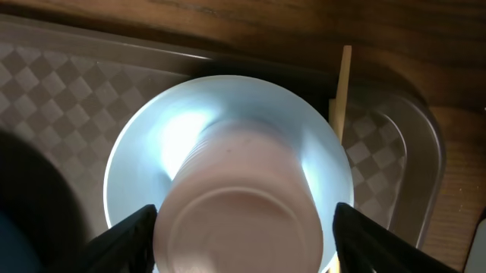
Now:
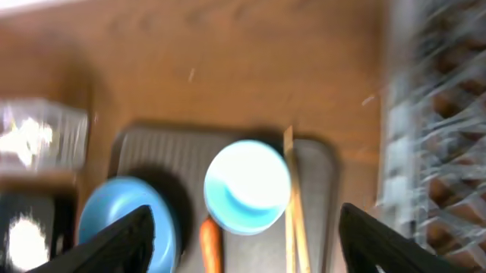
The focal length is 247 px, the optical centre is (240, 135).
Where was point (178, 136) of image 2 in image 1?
[24, 42]
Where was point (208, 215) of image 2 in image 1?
hidden
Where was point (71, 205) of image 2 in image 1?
out of view
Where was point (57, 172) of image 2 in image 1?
out of view
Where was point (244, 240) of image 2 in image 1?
out of view
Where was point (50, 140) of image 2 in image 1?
out of view
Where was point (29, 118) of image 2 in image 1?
out of view
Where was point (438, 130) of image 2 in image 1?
out of view
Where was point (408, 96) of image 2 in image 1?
out of view
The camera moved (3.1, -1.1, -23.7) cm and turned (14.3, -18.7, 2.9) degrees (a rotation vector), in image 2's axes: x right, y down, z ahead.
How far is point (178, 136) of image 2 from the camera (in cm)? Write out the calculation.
In image 1: (24, 42)
Lens distortion: small
Without the rotation = (24, 42) rotated by (-14.3, 18.7, -2.9) degrees = (142, 125)
Parallax in x = 142 − 178 = -36 px
Pixels from centre = 142 − 240 = -98 px
Depth = (focal length × move right − pixels from centre × move ahead) / parallax = (247 × 3.1 − (-98) × (-23.7)) / (-36) = (765.7 − 2322.6) / (-36) = -1556.9 / (-36) = 43.2 cm
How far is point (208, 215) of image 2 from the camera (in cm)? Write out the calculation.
In image 1: hidden, so can't triangulate
Depth ≈ 40.2 cm
